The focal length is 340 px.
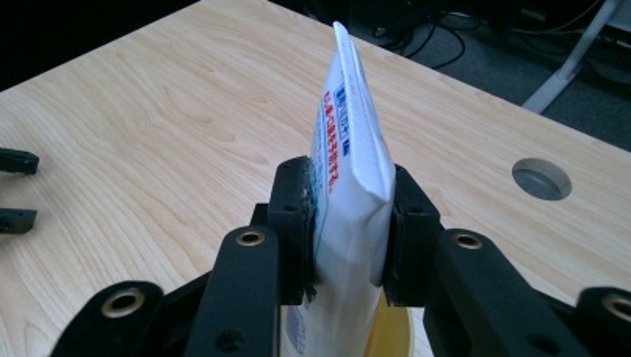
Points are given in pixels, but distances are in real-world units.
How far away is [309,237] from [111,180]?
313mm

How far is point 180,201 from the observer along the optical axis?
0.308 metres

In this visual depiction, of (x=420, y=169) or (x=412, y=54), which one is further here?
(x=412, y=54)

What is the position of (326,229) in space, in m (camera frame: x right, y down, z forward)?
(0.002, 0.011, 0.076)

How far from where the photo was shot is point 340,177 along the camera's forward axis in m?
0.074

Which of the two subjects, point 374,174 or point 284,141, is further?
point 284,141

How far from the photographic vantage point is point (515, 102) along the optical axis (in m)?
1.296

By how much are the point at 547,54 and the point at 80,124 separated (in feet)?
5.725

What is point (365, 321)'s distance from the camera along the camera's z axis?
0.291ft

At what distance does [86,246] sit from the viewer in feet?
0.931

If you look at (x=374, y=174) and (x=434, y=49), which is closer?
(x=374, y=174)

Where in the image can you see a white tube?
(351, 154)

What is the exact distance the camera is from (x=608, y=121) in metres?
1.238

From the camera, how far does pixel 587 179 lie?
0.309 m

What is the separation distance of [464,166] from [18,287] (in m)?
0.391

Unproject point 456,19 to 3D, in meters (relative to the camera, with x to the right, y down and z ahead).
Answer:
(0.695, -0.785, 1.673)

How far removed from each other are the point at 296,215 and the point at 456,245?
0.035m

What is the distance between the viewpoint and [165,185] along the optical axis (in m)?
0.320
